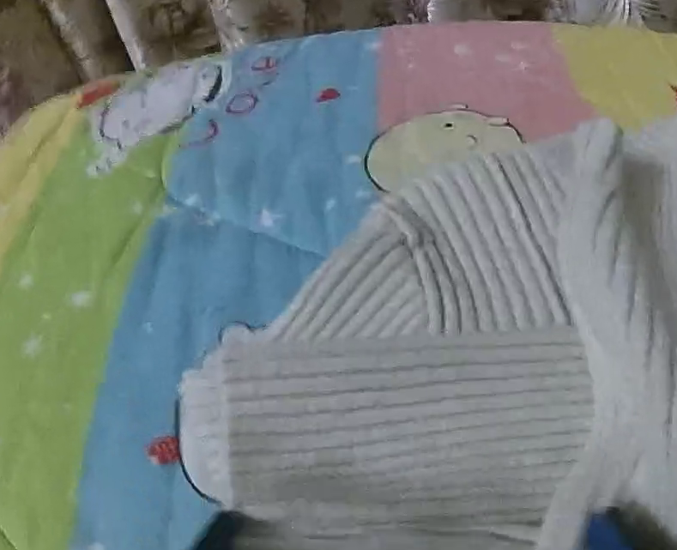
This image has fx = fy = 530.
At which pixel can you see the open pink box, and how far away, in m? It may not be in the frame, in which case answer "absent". absent
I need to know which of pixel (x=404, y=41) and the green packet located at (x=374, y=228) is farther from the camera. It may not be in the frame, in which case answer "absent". absent
